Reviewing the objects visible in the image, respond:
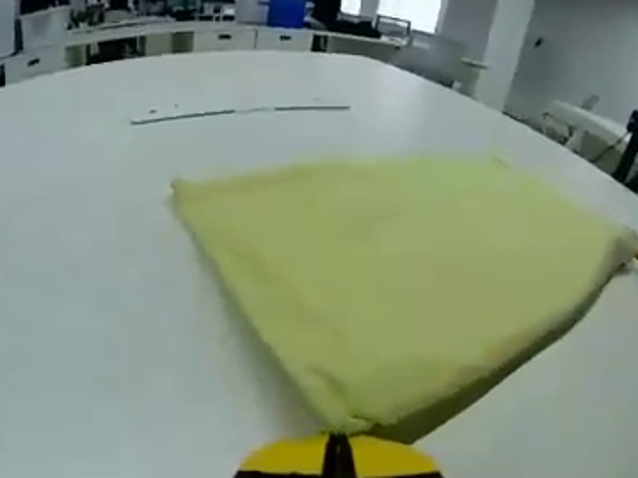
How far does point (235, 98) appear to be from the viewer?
47.5cm

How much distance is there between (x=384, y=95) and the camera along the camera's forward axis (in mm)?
624

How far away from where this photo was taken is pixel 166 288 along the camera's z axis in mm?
172

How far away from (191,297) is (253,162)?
16.2 cm

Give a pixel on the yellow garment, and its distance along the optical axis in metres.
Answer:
(400, 276), 0.193 metres

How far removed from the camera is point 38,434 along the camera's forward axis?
97 mm

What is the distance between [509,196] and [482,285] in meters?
0.16

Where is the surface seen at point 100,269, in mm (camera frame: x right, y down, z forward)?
(-117, 13, 176)

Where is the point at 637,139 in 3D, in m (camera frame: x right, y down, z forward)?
(0.750, -0.267, 0.634)

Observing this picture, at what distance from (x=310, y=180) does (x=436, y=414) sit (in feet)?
0.64

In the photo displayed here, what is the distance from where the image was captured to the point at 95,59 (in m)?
3.59

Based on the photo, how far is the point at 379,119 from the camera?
0.47 m

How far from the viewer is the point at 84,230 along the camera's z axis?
0.20 meters

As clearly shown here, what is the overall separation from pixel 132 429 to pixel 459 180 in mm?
316

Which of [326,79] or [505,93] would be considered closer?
[326,79]

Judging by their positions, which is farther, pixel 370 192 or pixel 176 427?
pixel 370 192

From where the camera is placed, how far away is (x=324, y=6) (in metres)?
2.94

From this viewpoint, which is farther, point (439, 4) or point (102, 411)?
point (439, 4)
